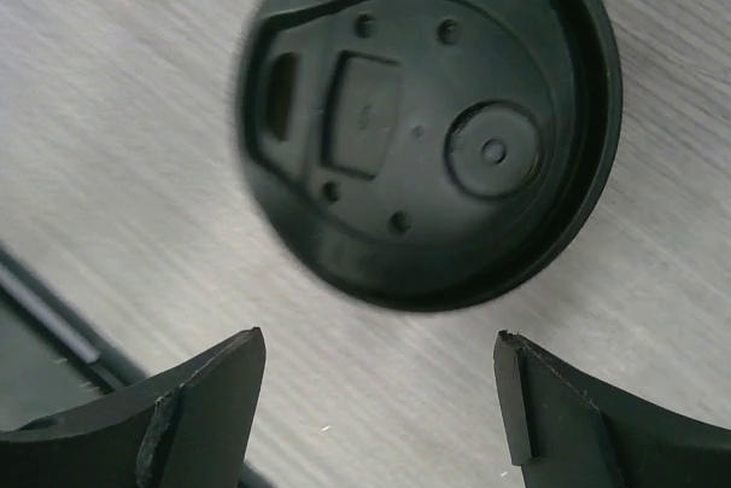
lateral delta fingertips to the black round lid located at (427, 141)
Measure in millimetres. right 11 millimeters
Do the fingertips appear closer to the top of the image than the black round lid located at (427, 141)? no
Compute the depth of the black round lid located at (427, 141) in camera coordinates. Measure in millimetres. approximately 97 millimeters
